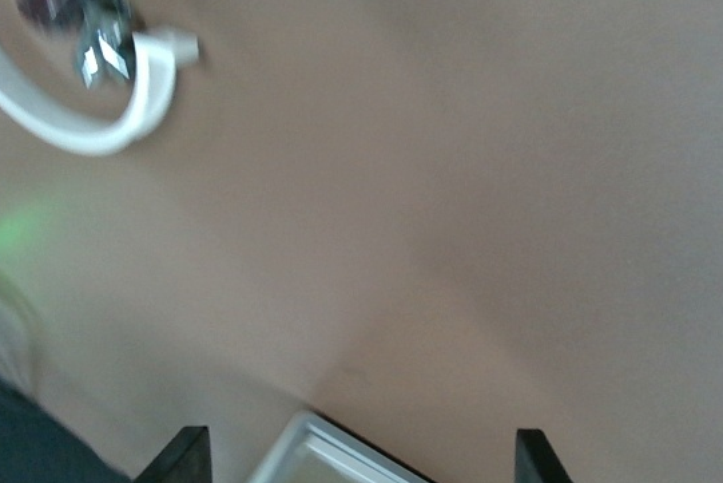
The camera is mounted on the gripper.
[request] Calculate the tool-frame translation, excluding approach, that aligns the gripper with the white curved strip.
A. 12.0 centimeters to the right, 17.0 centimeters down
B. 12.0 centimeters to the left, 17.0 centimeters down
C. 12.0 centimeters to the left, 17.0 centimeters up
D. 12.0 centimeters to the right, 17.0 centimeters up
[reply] C.
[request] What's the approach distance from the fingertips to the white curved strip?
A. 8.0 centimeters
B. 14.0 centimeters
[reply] B.
